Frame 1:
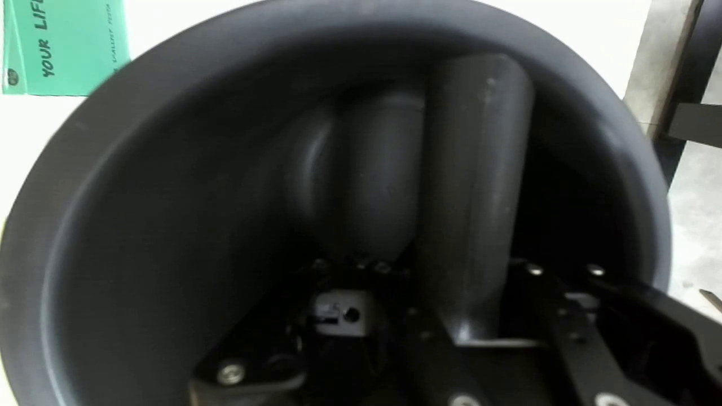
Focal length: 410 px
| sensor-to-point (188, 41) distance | 92 millimetres |
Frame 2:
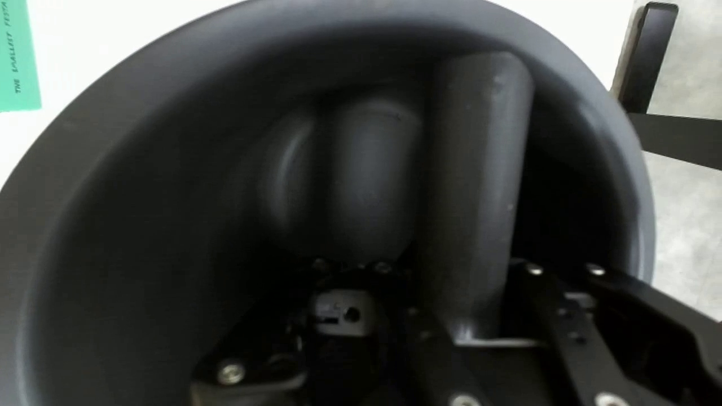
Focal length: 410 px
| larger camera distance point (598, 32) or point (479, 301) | point (598, 32) |
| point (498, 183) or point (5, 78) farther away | point (5, 78) |
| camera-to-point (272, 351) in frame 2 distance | 90 millimetres |
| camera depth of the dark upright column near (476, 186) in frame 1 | 105 millimetres |
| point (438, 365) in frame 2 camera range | 78 millimetres |
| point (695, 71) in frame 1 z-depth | 1032 millimetres |
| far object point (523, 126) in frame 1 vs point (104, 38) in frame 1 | point (104, 38) in frame 1 |
